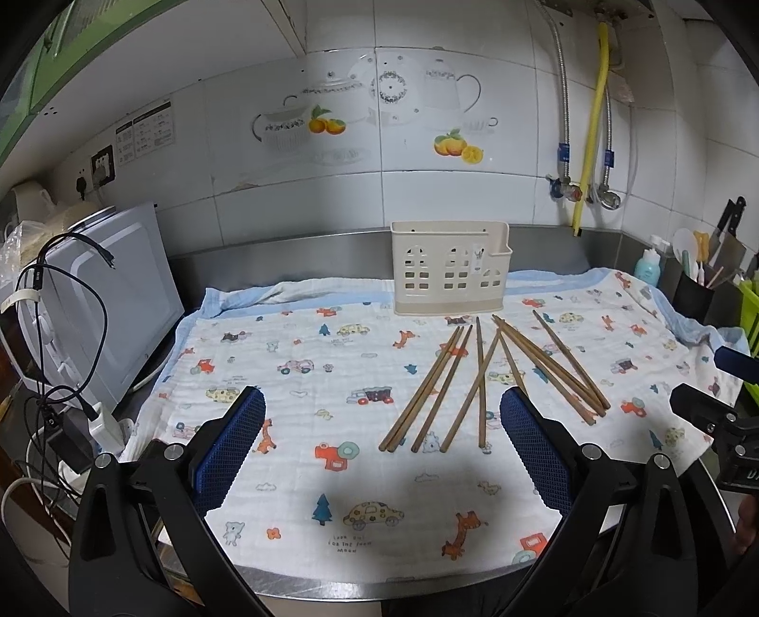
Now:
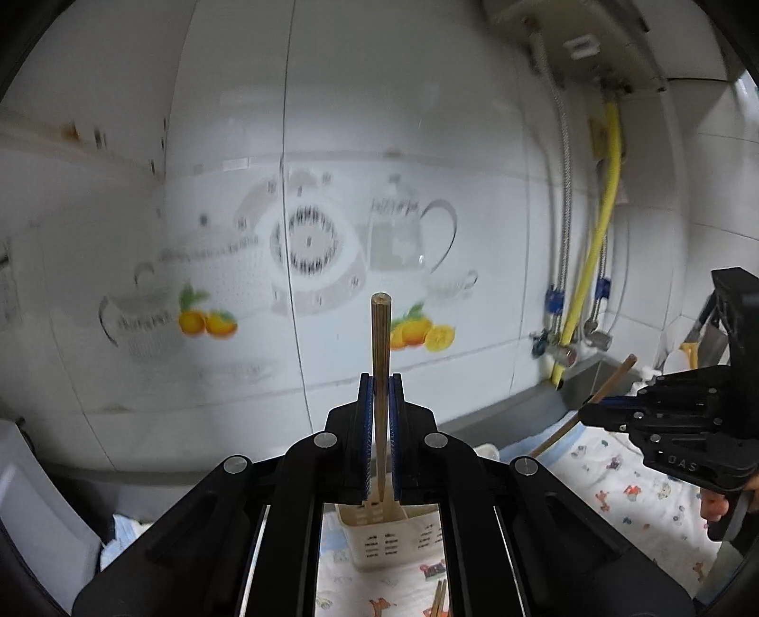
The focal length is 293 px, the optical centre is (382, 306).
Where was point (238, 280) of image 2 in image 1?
[349, 103]
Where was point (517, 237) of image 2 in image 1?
[528, 103]
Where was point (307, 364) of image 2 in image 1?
[385, 154]
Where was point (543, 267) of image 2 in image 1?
[554, 129]
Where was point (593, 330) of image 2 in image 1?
[605, 191]
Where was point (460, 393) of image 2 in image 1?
[490, 203]
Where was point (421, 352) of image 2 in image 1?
[459, 161]
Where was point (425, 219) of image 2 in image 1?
[459, 82]
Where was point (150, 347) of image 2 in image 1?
[286, 141]
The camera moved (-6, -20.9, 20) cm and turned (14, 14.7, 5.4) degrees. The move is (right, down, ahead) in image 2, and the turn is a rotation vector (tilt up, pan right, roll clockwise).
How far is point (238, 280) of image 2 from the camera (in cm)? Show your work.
Same point in image 1: (349, 103)
Lens distortion: too large to triangulate
Estimated depth ~ 26.2 cm
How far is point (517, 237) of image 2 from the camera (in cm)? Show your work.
Same point in image 1: (528, 103)
Lens distortion: too large to triangulate
Estimated depth ~ 37.6 cm
